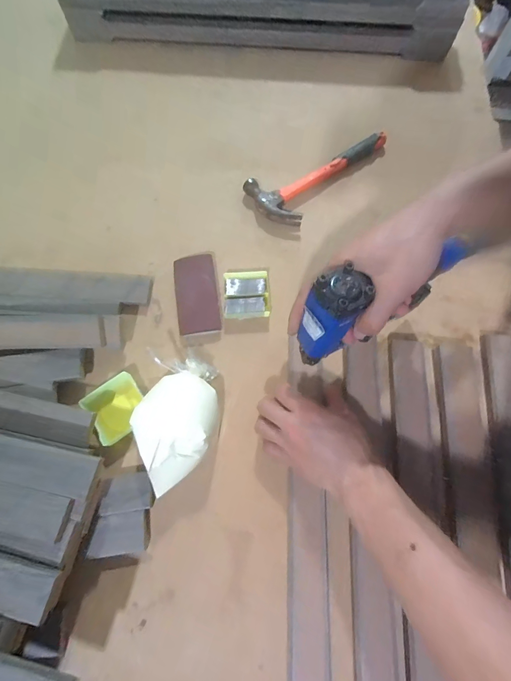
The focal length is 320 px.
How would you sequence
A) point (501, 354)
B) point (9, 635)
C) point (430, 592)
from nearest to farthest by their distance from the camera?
point (430, 592)
point (9, 635)
point (501, 354)

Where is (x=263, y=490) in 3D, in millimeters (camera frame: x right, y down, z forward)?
(10, 175, 378)

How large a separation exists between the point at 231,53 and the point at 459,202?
621 mm

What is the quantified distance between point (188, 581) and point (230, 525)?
0.228 feet

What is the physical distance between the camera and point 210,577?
14.00 inches

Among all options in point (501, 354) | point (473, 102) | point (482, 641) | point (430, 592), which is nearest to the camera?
point (482, 641)

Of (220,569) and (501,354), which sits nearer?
(220,569)

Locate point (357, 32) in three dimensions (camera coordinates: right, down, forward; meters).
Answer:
(0.184, -0.556, 0.584)

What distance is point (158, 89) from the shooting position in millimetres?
604

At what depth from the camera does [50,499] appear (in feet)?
1.032

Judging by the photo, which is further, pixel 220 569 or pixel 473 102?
pixel 473 102

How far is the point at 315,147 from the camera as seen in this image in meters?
0.614

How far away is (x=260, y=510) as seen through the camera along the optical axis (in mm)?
373

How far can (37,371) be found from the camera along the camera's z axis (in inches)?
15.91

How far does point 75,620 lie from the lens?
13.41 inches

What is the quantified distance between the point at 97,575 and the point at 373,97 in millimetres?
827

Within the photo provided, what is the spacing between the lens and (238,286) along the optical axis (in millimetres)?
448

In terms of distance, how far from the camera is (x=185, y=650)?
33.4 cm

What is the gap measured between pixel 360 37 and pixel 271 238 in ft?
1.453

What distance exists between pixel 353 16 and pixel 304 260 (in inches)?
18.42

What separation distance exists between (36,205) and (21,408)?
0.339 metres

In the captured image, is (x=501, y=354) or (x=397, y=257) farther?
(x=501, y=354)

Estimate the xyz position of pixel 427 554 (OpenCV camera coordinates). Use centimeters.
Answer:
(13.2, 16.4, 24.8)
